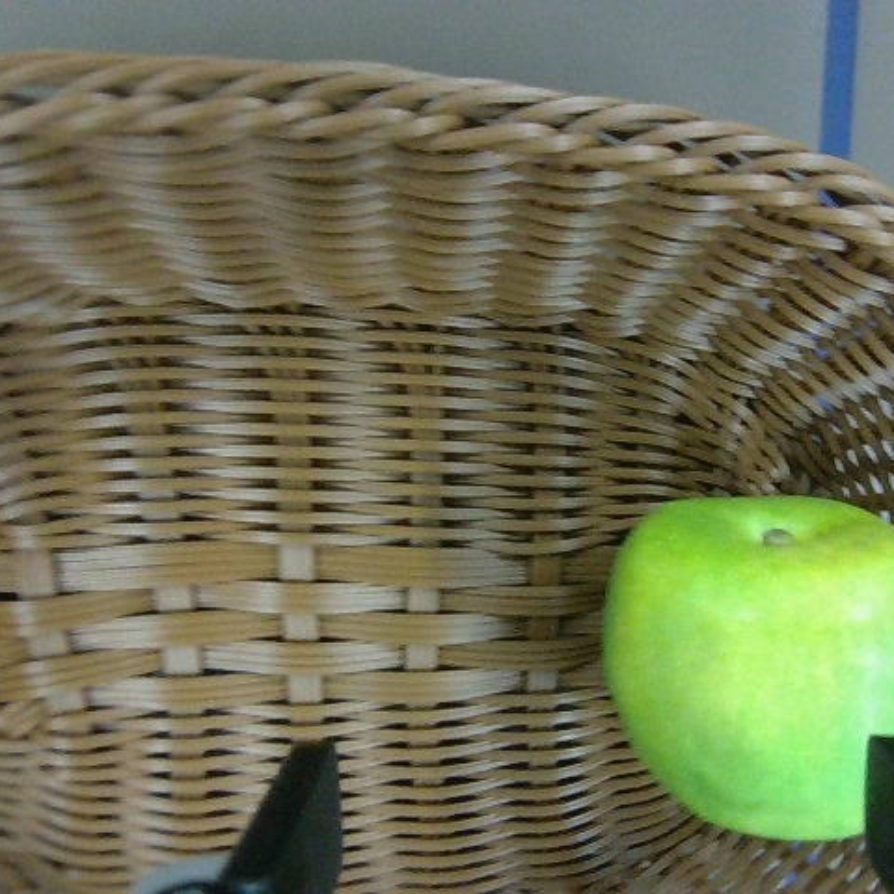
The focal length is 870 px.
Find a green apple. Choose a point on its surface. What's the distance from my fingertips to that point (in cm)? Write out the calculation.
Where the fingertips would meet: at (596, 758), depth ~ 16.0 cm
Green apple: at (779, 624), depth ~ 18.1 cm
Forward = object depth - fingertip depth = 18.1 - 16.0 = 2.1 cm
Right of the fingertips ~ 4.0 cm
Down from the fingertips ~ -2.0 cm
Straight-line distance = sqrt(forward**2 + right**2 + down**2) = sqrt(2.1**2 + 4.0**2 + (-2.0)**2) = 4.9 cm
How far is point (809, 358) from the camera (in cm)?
23.2
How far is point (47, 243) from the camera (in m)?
0.19
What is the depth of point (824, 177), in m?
0.19
